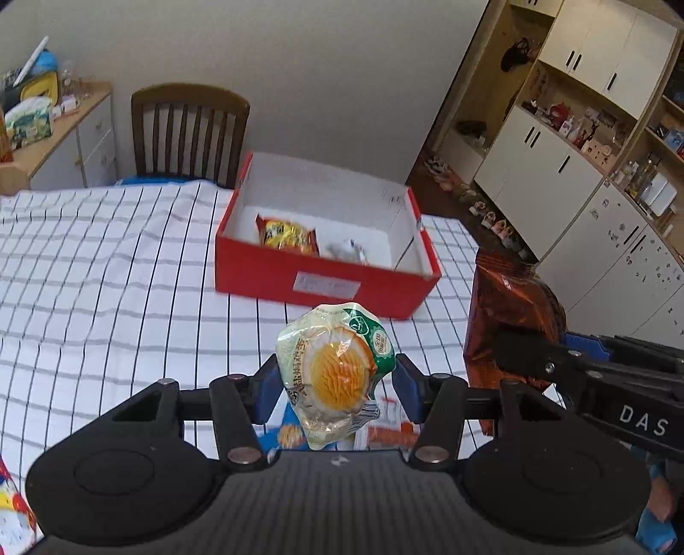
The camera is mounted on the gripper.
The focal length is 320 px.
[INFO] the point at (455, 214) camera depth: 2416 millimetres
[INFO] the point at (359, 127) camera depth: 1190 millimetres
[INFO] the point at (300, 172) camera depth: 505 millimetres
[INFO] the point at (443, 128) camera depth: 2814 millimetres
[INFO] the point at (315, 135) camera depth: 1175 millimetres
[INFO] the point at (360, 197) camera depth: 548 millimetres
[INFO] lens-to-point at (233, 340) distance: 379 millimetres
